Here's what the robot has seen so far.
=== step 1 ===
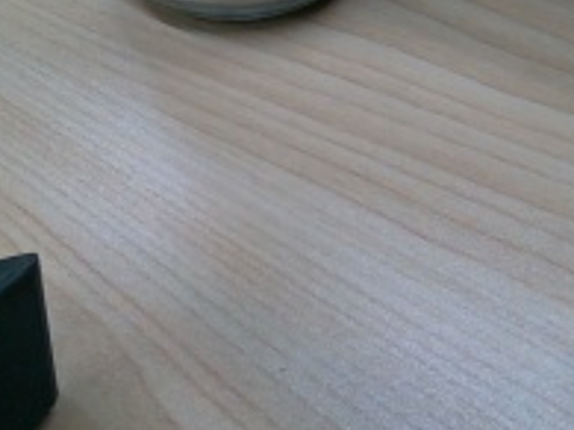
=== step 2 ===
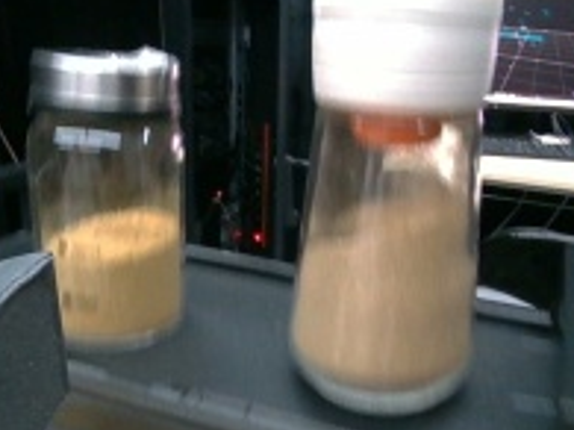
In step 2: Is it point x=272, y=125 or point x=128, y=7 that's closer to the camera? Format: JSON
{"estimate": "point x=128, y=7"}
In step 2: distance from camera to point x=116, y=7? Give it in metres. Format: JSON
{"estimate_m": 1.302}
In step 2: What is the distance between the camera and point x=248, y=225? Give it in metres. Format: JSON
{"estimate_m": 2.152}
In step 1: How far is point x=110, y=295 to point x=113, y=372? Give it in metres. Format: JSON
{"estimate_m": 0.018}
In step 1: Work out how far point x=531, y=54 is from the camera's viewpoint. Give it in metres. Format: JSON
{"estimate_m": 0.188}
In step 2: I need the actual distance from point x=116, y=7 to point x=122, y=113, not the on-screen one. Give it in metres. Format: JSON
{"estimate_m": 1.164}
